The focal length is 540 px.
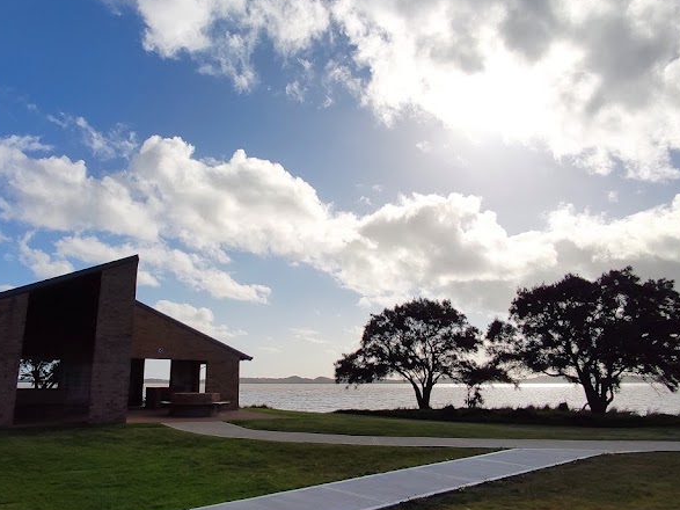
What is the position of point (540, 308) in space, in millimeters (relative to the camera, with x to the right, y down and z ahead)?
(13532, 3758, 38283)

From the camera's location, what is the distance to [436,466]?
35.4ft

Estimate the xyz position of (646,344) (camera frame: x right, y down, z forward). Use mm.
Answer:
(18223, 5438, 34032)

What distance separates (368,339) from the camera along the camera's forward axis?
4292 centimetres

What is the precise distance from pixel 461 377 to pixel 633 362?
37.2ft

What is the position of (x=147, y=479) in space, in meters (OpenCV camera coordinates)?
(-3.37, 3.92, 9.35)

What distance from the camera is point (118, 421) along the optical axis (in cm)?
1950

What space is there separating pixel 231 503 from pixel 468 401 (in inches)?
1364

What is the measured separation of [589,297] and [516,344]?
19.5 feet

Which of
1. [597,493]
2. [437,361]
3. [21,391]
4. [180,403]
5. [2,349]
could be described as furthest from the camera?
[437,361]

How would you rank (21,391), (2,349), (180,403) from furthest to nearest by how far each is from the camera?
1. (21,391)
2. (180,403)
3. (2,349)

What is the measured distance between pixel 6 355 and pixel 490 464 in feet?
51.5

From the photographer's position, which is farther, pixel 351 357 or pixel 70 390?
pixel 351 357

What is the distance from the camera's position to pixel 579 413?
32092 millimetres

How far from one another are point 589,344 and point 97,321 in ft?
98.6

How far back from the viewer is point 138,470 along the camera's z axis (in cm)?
1029

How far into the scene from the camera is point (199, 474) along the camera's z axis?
388 inches

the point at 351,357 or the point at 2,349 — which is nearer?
the point at 2,349

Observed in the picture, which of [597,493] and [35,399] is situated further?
[35,399]

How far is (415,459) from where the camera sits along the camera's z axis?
11.6 m

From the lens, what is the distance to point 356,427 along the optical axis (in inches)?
764

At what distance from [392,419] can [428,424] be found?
8345mm

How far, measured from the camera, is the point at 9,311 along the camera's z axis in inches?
706
